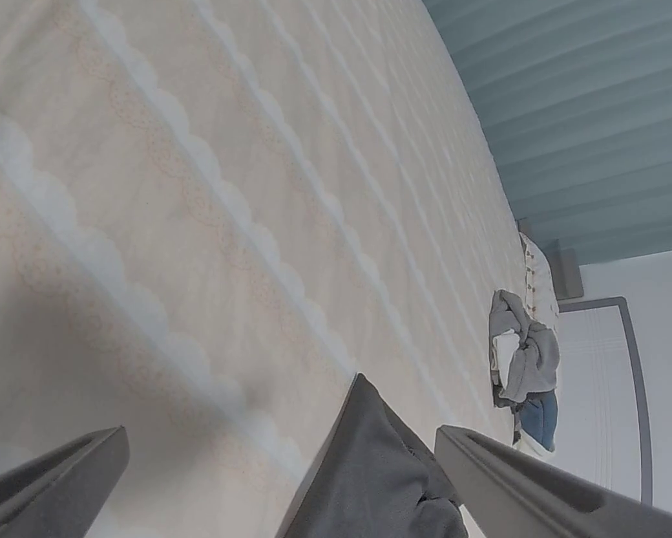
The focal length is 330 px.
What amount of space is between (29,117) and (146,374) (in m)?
0.114

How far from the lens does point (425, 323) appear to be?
35.6 centimetres

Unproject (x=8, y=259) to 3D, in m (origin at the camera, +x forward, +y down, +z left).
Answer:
(0.080, -0.004, 0.109)

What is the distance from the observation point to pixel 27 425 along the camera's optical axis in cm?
7.6

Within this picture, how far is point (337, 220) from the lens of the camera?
248mm

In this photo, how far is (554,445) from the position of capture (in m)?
0.724

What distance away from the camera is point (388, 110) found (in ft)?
1.235

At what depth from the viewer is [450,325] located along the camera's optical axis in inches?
16.72

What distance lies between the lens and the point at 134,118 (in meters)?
0.128

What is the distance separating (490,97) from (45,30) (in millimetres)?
1617

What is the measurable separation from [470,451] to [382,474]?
0.588 ft

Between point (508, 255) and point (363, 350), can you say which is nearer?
point (363, 350)

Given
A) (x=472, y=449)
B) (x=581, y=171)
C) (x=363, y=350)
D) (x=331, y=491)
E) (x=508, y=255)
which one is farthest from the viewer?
(x=581, y=171)

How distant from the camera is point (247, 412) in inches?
6.10

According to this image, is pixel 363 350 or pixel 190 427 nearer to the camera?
pixel 190 427

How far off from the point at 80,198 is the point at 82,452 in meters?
0.093

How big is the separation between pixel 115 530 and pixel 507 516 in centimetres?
13.3

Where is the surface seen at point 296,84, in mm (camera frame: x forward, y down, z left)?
(238, -142, 26)

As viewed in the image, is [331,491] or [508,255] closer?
[331,491]

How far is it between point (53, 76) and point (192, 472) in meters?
0.183

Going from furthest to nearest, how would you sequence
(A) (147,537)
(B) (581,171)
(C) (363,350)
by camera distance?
1. (B) (581,171)
2. (C) (363,350)
3. (A) (147,537)

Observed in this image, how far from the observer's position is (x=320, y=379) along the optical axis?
0.205m

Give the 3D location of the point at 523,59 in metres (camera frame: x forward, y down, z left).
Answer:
(1.182, -0.845, -0.801)
